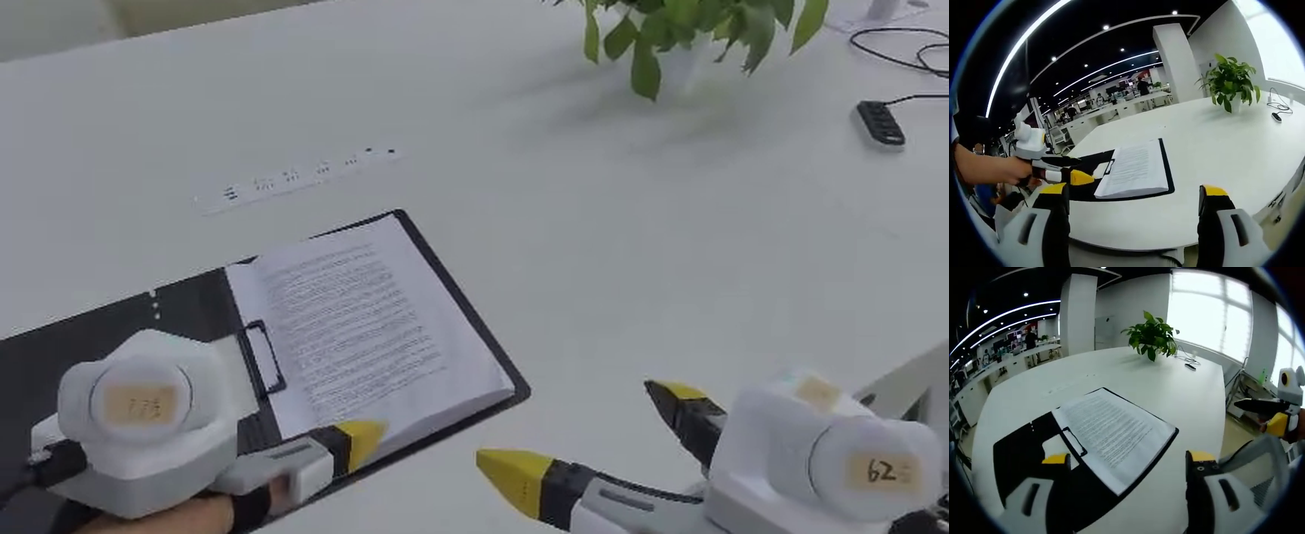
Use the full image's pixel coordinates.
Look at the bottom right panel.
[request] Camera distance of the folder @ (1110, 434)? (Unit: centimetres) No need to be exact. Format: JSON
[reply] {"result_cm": 26}
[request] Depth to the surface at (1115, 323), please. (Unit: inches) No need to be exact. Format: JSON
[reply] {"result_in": 108}
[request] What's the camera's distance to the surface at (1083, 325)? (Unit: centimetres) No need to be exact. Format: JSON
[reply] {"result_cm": 222}
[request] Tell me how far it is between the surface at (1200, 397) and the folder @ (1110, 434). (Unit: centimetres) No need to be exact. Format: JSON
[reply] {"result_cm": 41}
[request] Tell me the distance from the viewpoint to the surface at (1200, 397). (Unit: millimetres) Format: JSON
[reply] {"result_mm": 441}
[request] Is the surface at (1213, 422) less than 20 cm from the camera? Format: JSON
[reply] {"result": false}
